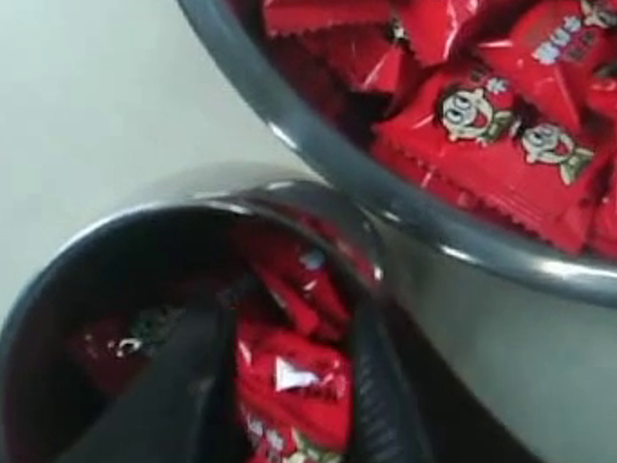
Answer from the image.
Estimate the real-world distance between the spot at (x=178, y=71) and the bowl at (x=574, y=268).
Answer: The distance is about 10.3 centimeters.
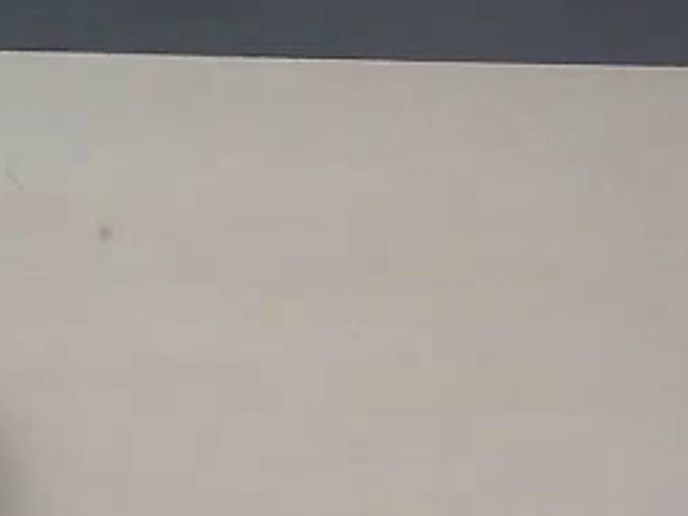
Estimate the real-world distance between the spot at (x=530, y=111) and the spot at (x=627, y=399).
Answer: The distance is about 22.6 centimeters.
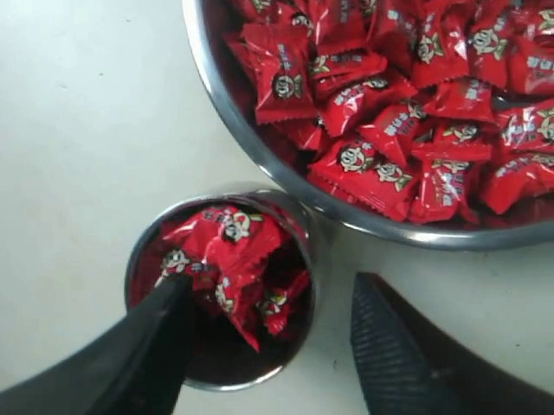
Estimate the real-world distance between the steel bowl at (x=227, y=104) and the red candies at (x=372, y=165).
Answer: The distance is about 7.0 centimeters.
